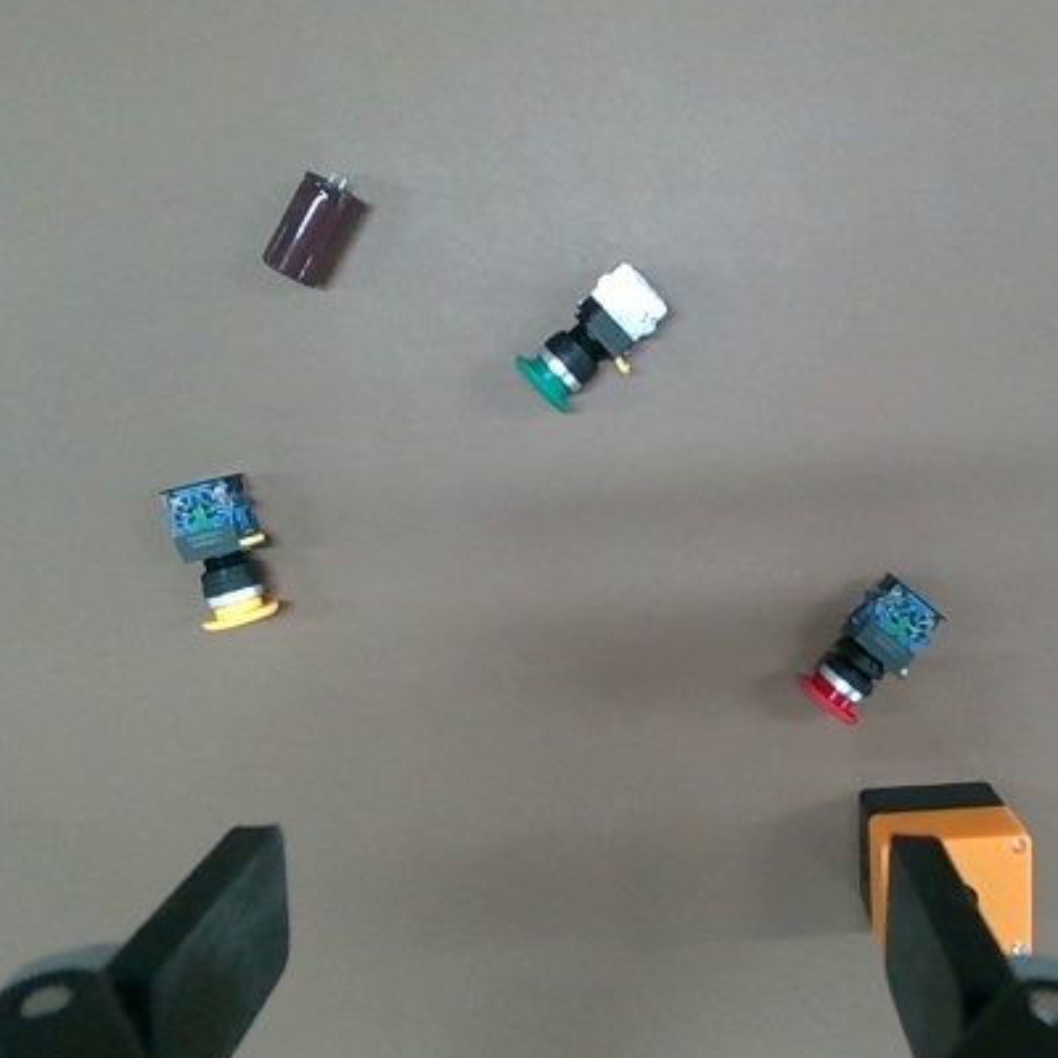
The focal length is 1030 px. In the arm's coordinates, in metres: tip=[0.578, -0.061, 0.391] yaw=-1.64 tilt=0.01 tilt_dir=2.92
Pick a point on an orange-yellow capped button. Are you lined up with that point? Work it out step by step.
Orange-yellow capped button: pixel (220, 554)
Where the gripper would land: (636, 503)
Offset right in the image: about -0.215 m
Offset up in the image: about -0.019 m
Image right, in the arm's axes = (cos(yaw), sin(yaw)) = (cos(-1.64), sin(-1.64)) = (-0.069, -0.998)
Image up, in the arm's axes = (-sin(yaw), cos(yaw)) = (0.998, -0.069)
Move = offset right * image right + offset up * image up = -0.215 * (-0.069, -0.998) + (-0.019) * (0.998, -0.069) = (-0.004, 0.216) m
Goal = tip + move = (0.578, -0.061) + (-0.004, 0.216) = (0.574, 0.155) m
Distance to move = sqrt((-0.004)^2 + 0.216^2) = 0.216 m
Lined up (within 0.02 m)? 0.216 >= 0.02, so no
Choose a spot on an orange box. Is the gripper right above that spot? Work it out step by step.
Orange box: pixel (998, 871)
Where the gripper would land: (636, 503)
Offset right in the image: about 0.184 m
Offset up in the image: about -0.187 m
Image right, in the arm's axes = (cos(yaw), sin(yaw)) = (cos(-1.64), sin(-1.64)) = (-0.069, -0.998)
Image up, in the arm's axes = (-sin(yaw), cos(yaw)) = (0.998, -0.069)
Move = offset right * image right + offset up * image up = 0.184 * (-0.069, -0.998) + (-0.187) * (0.998, -0.069) = (-0.199, -0.171) m
Goal = tip + move = (0.578, -0.061) + (-0.199, -0.171) = (0.379, -0.232) m
Distance to move = sqrt((-0.199)^2 + (-0.171)^2) = 0.262 m
Lined up (within 0.02 m)? 0.262 >= 0.02, so no
